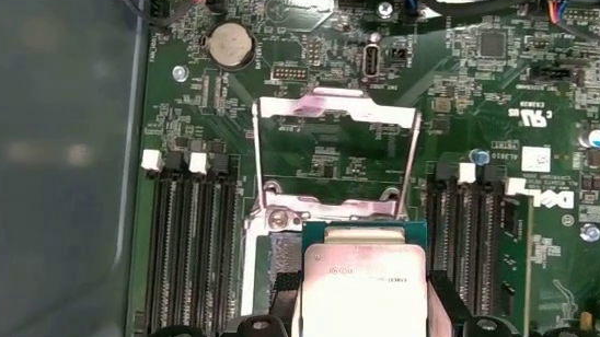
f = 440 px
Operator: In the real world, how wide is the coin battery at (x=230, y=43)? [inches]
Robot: 0.9 in.
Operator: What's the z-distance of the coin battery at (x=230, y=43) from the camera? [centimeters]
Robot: 19.9 cm.
